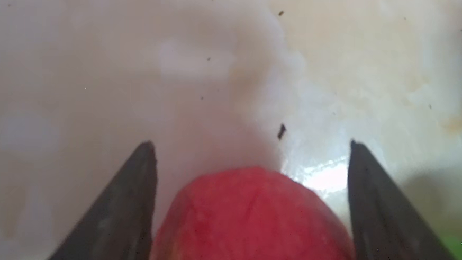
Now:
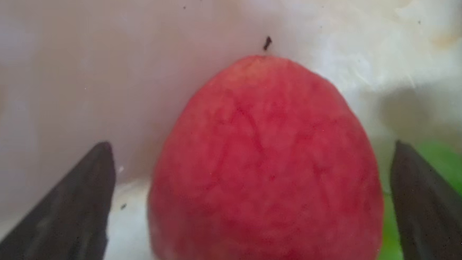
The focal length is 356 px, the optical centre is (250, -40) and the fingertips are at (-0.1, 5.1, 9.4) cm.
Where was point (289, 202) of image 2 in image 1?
out of view
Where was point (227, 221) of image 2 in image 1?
out of view
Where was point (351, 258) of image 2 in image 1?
out of view
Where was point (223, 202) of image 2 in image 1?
out of view
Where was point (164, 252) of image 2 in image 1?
out of view
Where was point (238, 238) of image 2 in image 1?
out of view
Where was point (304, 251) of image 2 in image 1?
out of view
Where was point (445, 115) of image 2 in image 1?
[460, 202]
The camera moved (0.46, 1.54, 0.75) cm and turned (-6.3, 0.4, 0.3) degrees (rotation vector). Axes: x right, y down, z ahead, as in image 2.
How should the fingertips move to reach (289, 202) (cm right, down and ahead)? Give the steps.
Same point in image 1: out of view, so can't triangulate
Estimated depth ~ 7.8 cm
Right of the camera ~ 0.9 cm
Down from the camera ~ 5.0 cm
Offset = (right, down, depth) - fingertips = (0.9, 5.0, 7.8) - (-0.1, 5.1, 9.4) = (1.0, -0.1, -1.6) cm
Would the fingertips close on that exact spot? yes
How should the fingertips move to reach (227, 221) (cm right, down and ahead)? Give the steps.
Same point in image 1: out of view, so can't triangulate
Estimated depth ~ 7.8 cm
Right of the camera ~ -0.5 cm
Down from the camera ~ 5.3 cm
Offset = (right, down, depth) - fingertips = (-0.5, 5.3, 7.8) - (-0.1, 5.1, 9.4) = (-0.4, 0.2, -1.6) cm
Would the fingertips close on that exact spot? yes
